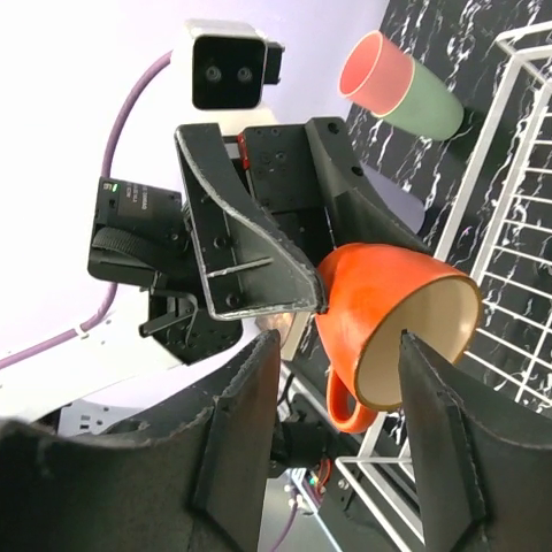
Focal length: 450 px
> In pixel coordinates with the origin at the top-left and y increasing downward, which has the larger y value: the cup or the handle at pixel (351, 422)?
the handle
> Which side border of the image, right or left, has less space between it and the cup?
right
